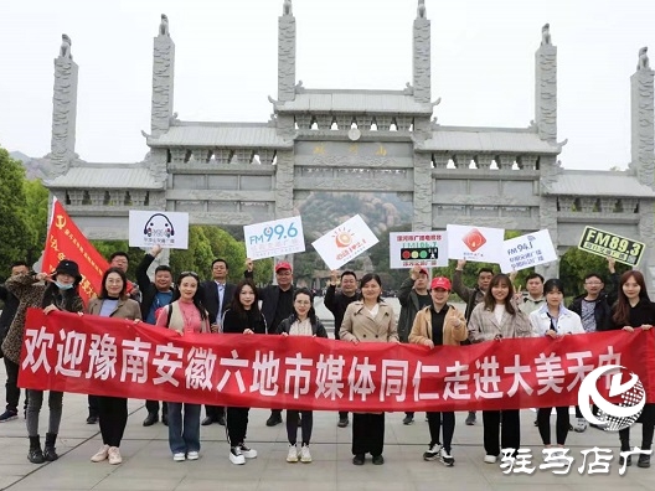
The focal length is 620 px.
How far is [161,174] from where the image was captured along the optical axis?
70.3 feet

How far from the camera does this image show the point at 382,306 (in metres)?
5.72

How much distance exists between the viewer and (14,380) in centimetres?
687

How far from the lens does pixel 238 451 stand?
5.54 m

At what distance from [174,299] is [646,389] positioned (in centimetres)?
470

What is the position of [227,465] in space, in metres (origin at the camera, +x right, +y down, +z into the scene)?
(-0.87, 1.91, 5.45)

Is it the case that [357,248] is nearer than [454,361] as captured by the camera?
No

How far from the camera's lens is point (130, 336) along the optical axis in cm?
572

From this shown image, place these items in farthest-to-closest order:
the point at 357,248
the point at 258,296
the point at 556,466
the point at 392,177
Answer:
the point at 392,177 > the point at 357,248 > the point at 258,296 > the point at 556,466

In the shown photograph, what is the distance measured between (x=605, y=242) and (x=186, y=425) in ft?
19.1

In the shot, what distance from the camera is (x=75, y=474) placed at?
5.14m

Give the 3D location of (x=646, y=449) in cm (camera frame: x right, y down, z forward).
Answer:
(284, 181, 546)

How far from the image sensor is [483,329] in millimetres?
5661

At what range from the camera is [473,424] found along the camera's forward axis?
7.27 m

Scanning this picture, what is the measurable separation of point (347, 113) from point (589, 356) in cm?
1657

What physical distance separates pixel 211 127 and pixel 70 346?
56.3ft

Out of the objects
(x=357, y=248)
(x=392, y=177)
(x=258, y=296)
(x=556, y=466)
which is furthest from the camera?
(x=392, y=177)

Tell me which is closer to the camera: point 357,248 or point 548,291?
point 548,291

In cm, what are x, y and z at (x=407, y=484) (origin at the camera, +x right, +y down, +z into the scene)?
(63, 189, 492)

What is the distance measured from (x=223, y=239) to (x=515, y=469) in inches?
2129

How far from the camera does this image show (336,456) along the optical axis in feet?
18.9

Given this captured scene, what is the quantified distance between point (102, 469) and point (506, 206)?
717 inches
